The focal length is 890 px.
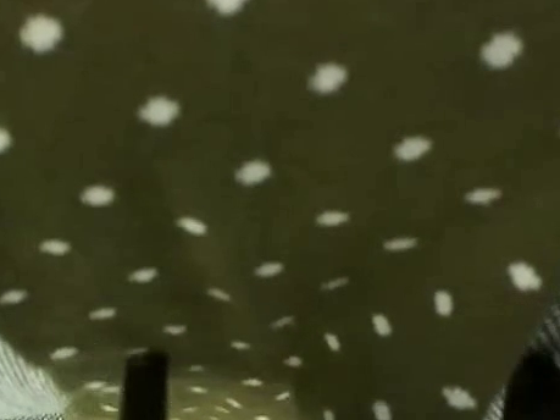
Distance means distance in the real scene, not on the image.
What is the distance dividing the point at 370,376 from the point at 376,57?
5.6 centimetres

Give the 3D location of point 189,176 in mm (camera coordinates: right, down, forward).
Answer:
(-11, -4, 109)

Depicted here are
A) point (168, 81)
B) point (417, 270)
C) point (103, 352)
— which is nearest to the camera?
point (168, 81)

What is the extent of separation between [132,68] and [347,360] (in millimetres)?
65

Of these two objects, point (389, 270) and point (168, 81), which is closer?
point (168, 81)

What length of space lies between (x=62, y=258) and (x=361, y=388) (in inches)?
2.04

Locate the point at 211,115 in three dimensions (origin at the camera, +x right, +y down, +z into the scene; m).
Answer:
(-0.008, -0.011, 0.104)

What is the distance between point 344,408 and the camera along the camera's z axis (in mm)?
145

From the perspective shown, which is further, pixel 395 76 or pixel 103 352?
pixel 103 352

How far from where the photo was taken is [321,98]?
104 millimetres

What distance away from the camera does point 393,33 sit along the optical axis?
0.101 metres

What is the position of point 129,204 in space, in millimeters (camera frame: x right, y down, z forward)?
(-19, -1, 112)

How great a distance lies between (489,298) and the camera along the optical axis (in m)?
0.120

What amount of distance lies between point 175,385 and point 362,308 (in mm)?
55

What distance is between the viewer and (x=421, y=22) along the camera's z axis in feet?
0.329

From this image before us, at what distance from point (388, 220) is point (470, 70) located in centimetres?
2.3

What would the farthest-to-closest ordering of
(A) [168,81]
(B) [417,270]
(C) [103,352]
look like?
(C) [103,352] → (B) [417,270] → (A) [168,81]

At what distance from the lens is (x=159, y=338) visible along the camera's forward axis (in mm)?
149

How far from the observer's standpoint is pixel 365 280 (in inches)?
5.05

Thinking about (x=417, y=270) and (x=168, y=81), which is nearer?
(x=168, y=81)

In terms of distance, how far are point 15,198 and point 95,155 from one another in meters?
0.012

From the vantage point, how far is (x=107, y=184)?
0.358 ft

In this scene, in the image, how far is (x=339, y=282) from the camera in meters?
0.129
